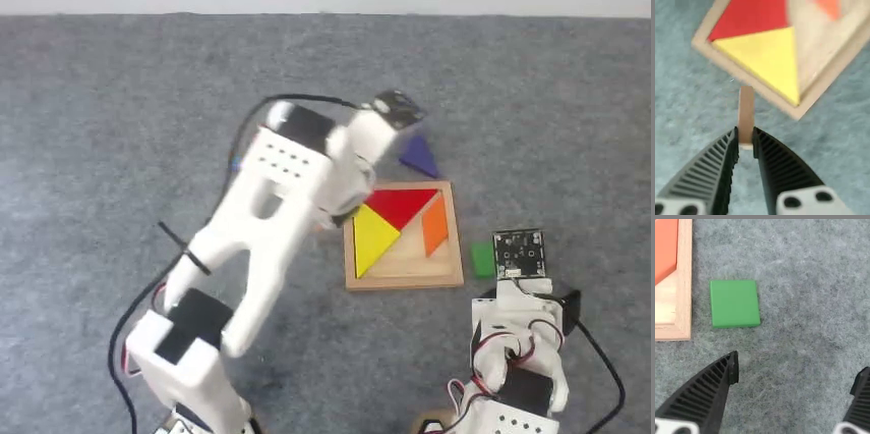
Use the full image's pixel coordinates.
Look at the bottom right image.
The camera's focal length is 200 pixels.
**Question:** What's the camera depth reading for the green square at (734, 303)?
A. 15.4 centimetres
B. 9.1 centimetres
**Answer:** A. 15.4 centimetres

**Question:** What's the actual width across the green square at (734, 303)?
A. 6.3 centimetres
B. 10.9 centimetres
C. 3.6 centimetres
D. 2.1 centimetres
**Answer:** C. 3.6 centimetres

